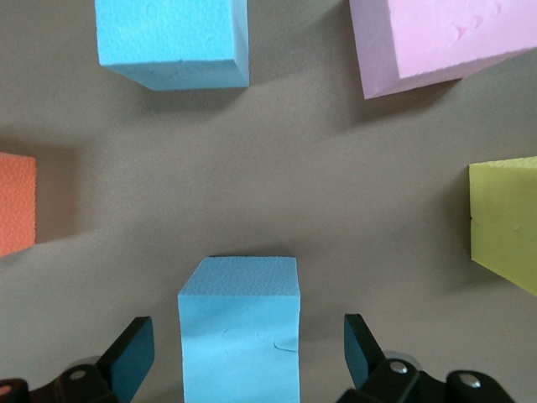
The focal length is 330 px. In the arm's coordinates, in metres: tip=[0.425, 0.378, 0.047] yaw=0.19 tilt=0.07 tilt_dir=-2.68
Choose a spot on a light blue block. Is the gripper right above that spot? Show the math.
Light blue block: at (240, 331)
Spot straight below the gripper: (249, 321)
Error right in the image ~ -0.003 m
Error up in the image ~ 0.001 m
Image right, in the arm's axes = (cos(yaw), sin(yaw)) = (cos(0.19), sin(0.19)) = (0.982, 0.189)
Image up, in the arm's axes = (-sin(yaw), cos(yaw)) = (-0.189, 0.982)
Move = error right * image right + error up * image up = -0.003 * (0.982, 0.189) + 0.001 * (-0.189, 0.982) = (-0.003, 0.000) m
Goal = tip + move = (0.425, 0.378) + (-0.003, 0.000) = (0.422, 0.378) m
Length of the move = sqrt((-0.003)**2 + 0.000**2) = 0.003 m
Lined up (within 0.02 m)? 0.003 < 0.02, so yes
